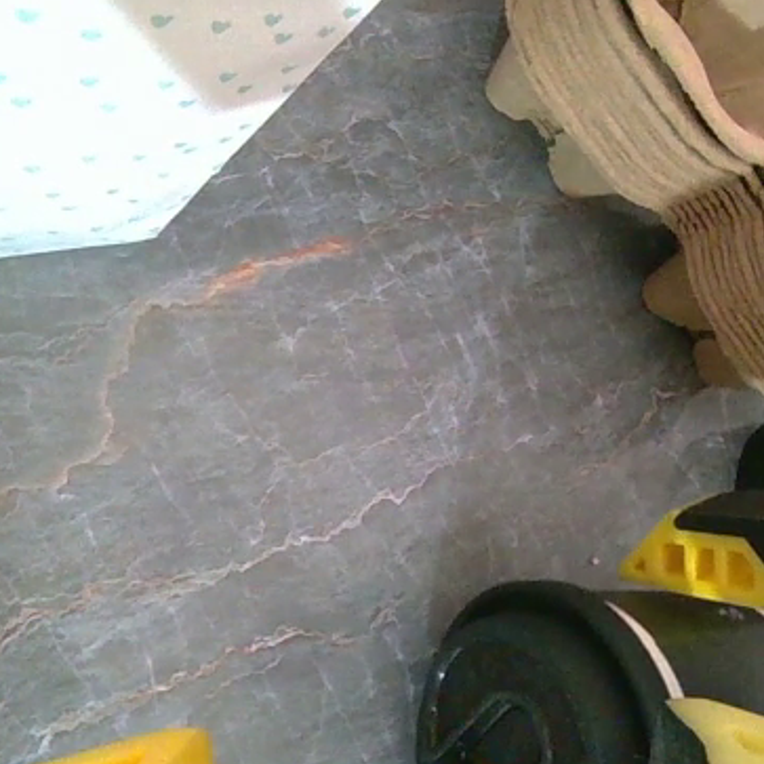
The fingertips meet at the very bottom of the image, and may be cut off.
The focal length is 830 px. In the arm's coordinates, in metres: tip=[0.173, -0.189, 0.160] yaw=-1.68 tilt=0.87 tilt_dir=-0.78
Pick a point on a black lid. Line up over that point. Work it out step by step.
Black lid: pixel (548, 731)
Going straight down, the gripper lands at: (94, 667)
Gap right in the picture ≈ 0.094 m
Gap up in the picture ≈ -0.016 m
Picture right, in the arm's axes = (cos(yaw), sin(yaw)) = (cos(-1.68), sin(-1.68)) = (-0.109, -0.994)
Picture up, in the arm's axes = (-sin(yaw), cos(yaw)) = (0.994, -0.109)
Move = gap right × picture right + gap up × picture up = 0.094 × (-0.109, -0.994) + (-0.016) × (0.994, -0.109) = (-0.026, -0.092) m
Goal = tip + move = (0.173, -0.189) + (-0.026, -0.092) = (0.147, -0.281) m
Length of the move = √((-0.026)² + (-0.092)²) = 0.096 m
Lined up to begin with (within 0.02 m)? 0.096 ≥ 0.02, so no
